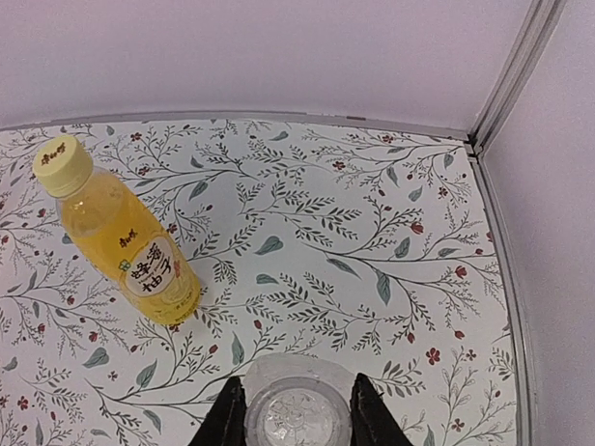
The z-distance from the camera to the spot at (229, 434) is 0.067 metres.
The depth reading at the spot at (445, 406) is 0.269 metres.
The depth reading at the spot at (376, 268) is 0.345 metres.
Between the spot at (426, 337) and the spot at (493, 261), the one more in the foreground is the spot at (426, 337).
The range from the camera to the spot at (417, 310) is 0.322 metres.
